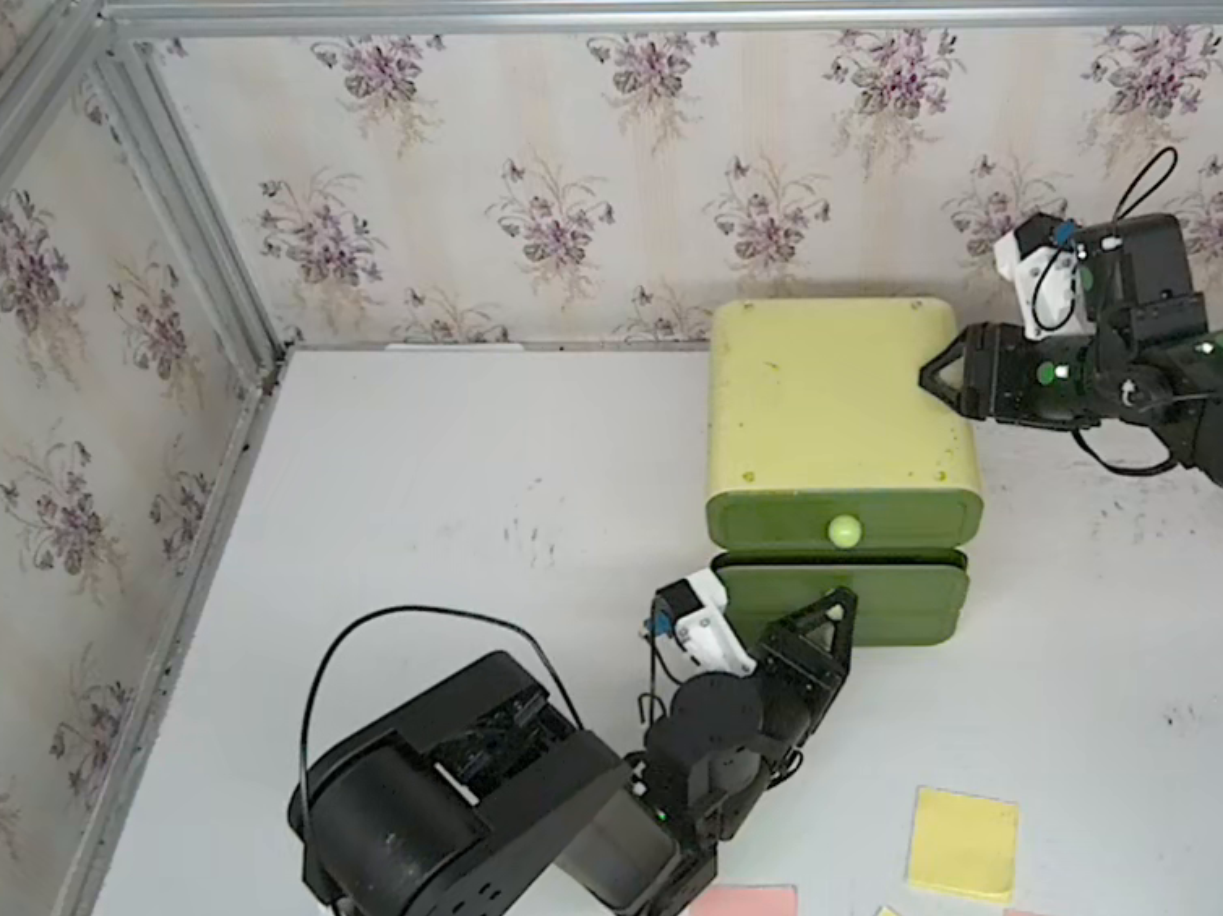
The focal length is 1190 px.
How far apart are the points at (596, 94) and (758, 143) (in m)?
0.153
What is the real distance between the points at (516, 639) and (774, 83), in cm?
64.4
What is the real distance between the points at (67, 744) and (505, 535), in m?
0.377
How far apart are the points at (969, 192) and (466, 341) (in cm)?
54.5
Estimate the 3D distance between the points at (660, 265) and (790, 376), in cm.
35.3
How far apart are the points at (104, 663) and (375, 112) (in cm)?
52.6
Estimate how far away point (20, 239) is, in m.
0.897
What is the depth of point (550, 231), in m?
1.169
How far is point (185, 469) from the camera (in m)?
1.129
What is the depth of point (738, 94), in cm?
106.1
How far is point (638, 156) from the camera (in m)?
1.101
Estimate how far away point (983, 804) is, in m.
0.918
